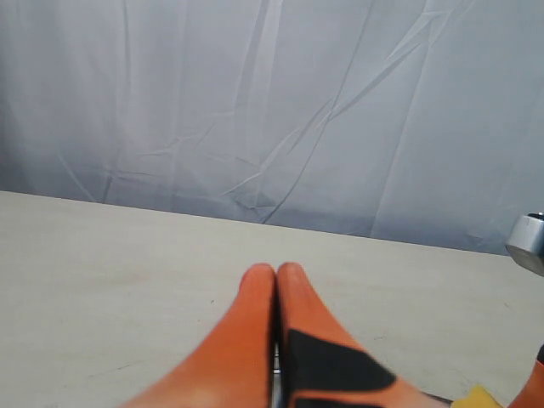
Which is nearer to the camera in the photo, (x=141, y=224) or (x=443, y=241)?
(x=141, y=224)

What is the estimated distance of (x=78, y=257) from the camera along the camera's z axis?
50.7 centimetres

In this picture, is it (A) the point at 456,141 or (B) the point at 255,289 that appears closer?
(B) the point at 255,289

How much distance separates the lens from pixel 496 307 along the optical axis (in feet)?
1.985

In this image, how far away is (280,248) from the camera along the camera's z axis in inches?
24.87

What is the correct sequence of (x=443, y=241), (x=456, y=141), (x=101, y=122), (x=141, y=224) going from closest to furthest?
(x=141, y=224)
(x=101, y=122)
(x=456, y=141)
(x=443, y=241)

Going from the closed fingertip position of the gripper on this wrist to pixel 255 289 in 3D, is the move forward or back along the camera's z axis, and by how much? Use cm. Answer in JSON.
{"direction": "back", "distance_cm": 2.1}

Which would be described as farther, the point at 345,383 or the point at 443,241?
the point at 443,241

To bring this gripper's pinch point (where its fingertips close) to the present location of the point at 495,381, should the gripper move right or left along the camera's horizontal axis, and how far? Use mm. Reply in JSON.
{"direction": "right", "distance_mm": 241}

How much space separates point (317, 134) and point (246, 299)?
25.14 inches

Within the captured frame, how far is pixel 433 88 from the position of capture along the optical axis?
0.711 meters

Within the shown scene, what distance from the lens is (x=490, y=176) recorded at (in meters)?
0.787

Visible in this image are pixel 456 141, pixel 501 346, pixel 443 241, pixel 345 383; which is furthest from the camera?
pixel 443 241

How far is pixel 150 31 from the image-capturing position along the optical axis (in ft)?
2.027

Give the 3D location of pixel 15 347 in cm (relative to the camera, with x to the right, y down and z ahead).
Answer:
(-22.1, 14.1, 36.6)

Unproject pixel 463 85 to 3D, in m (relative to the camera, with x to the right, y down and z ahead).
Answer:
(0.327, -0.168, 0.715)

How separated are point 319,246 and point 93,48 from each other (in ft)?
1.486

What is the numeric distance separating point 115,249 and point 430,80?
1.831 feet

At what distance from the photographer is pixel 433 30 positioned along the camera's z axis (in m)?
0.674

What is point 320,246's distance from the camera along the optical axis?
66.7cm

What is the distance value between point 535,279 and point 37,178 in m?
0.853

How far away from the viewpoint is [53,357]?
1.194 feet

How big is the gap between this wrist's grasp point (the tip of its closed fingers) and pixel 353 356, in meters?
0.049

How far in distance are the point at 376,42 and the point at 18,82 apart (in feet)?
1.802

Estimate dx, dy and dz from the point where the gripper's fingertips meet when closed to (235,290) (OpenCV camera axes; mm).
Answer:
(-44, 96, 388)

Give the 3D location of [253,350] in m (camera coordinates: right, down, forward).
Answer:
(-0.003, 0.029, 0.074)

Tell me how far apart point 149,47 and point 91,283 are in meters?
0.353
